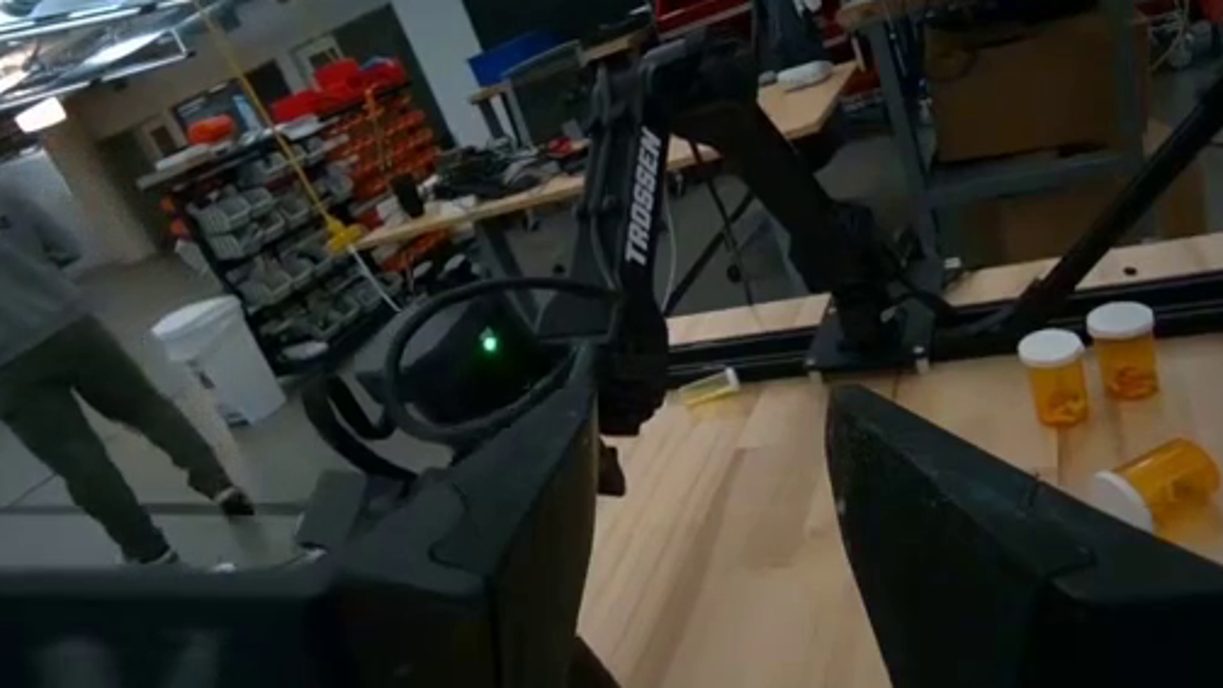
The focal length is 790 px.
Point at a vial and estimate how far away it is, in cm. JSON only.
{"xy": [1049, 346], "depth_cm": 62.5}
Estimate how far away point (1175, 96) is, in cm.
331.8
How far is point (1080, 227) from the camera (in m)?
2.23
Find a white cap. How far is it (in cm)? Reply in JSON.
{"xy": [1119, 319], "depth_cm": 61.9}
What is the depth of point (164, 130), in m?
5.41
